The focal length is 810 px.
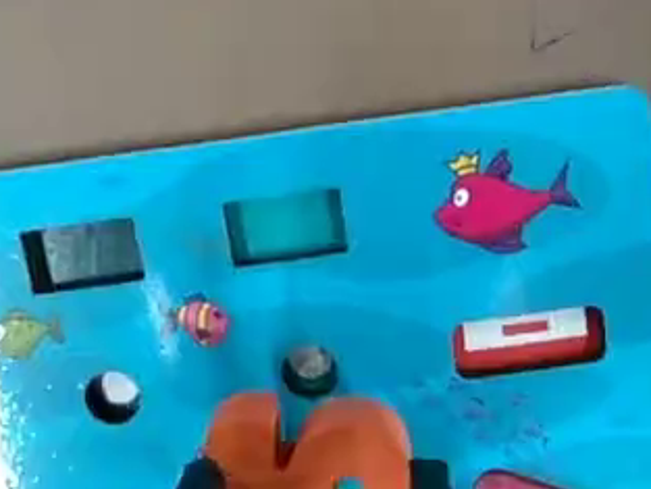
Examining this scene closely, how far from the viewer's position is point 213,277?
0.181 metres

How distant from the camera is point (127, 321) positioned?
0.604 feet

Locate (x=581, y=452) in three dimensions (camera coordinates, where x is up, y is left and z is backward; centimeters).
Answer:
(-4.8, -6.0, -18.6)

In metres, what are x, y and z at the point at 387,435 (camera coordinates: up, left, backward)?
(-0.036, -0.012, -0.152)

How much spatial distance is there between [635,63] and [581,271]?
0.154ft

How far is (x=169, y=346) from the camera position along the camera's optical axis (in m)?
0.185

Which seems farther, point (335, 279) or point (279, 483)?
point (335, 279)

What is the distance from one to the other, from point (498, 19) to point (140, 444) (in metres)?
0.125

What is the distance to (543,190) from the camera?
174mm

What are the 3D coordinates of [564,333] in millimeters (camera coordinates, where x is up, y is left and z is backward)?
(-20, -55, -182)

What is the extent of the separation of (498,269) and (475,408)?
33 mm

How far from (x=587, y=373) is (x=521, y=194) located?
0.146 ft

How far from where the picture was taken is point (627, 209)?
174mm

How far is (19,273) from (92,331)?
0.068 ft

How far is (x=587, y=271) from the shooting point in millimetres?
177

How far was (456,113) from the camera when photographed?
0.171 m

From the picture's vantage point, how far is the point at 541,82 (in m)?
0.171

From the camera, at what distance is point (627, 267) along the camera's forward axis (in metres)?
0.177

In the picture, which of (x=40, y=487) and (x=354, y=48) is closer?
(x=354, y=48)

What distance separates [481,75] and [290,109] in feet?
0.138
